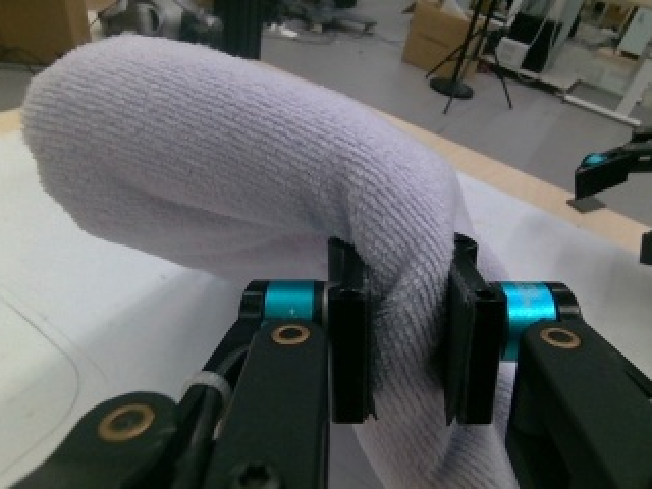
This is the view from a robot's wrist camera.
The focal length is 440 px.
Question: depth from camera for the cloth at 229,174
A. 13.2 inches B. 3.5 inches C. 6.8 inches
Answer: B. 3.5 inches

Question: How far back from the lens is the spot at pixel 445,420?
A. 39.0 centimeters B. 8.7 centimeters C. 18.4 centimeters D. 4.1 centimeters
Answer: B. 8.7 centimeters

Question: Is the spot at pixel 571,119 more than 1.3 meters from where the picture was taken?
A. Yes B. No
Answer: A. Yes

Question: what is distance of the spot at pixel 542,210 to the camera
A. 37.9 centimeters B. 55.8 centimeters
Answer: A. 37.9 centimeters

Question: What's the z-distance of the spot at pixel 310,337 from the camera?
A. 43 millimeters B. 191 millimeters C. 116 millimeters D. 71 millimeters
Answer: D. 71 millimeters

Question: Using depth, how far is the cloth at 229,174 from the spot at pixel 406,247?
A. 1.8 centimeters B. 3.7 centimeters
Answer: B. 3.7 centimeters

